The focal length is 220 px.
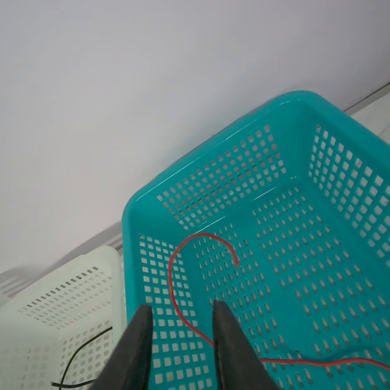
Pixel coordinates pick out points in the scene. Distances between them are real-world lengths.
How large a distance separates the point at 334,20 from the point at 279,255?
255 mm

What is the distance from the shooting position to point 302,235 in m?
0.272

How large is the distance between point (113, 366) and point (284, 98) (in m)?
0.263

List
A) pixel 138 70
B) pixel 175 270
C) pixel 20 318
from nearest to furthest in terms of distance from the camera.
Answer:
pixel 138 70 → pixel 175 270 → pixel 20 318

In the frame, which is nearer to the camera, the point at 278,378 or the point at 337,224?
the point at 278,378

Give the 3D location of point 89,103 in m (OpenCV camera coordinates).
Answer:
(-0.116, -0.093, 0.229)

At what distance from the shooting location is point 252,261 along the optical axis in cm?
28.6

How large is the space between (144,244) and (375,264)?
0.797ft

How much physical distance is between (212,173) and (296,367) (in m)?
0.207

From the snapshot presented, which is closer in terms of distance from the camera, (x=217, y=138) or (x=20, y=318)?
(x=217, y=138)

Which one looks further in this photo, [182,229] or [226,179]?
[182,229]

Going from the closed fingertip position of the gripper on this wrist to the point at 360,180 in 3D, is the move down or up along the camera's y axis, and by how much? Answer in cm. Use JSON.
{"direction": "up", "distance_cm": 6.0}

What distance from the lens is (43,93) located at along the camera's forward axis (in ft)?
0.686

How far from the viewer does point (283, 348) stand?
23.3 cm

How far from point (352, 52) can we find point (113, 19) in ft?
0.933

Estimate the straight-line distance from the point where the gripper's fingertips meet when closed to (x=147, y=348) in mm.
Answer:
18

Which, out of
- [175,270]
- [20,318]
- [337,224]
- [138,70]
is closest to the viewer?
[138,70]

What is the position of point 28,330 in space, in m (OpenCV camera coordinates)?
(-0.268, 0.204, 0.339)

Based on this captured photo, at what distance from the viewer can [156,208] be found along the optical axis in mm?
300

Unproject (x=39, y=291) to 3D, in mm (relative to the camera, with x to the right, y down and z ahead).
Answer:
(-223, 129, 302)

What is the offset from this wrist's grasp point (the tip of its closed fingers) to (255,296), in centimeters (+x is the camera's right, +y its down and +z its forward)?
(7.8, 6.3, 17.0)

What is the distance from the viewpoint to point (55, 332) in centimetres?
36.0

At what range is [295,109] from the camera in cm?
24.4

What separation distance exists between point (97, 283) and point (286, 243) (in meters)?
0.260

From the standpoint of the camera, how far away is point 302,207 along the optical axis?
0.943 ft

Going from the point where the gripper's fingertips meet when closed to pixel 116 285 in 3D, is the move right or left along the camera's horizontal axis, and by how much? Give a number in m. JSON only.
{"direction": "left", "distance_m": 0.078}

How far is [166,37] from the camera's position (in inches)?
8.22
